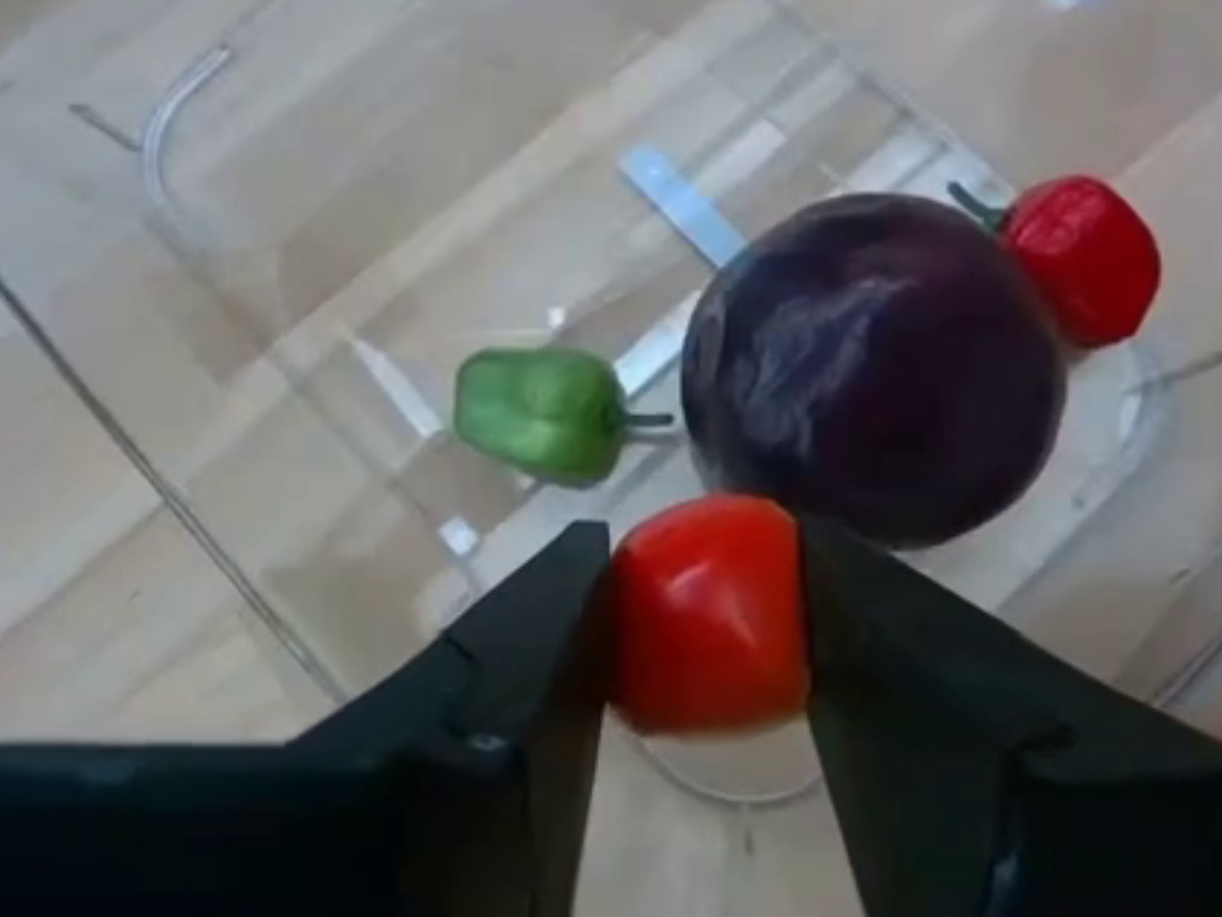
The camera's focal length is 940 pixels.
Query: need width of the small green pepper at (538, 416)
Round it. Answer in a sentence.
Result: Measured across, the small green pepper at (538, 416) comes to 4 cm.
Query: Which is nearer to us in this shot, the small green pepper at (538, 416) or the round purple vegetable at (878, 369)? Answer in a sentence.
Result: Between the small green pepper at (538, 416) and the round purple vegetable at (878, 369), the one more in the foreground is the round purple vegetable.
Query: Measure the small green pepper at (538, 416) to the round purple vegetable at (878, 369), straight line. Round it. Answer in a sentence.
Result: The real-world distance between the small green pepper at (538, 416) and the round purple vegetable at (878, 369) is approximately 7 cm.
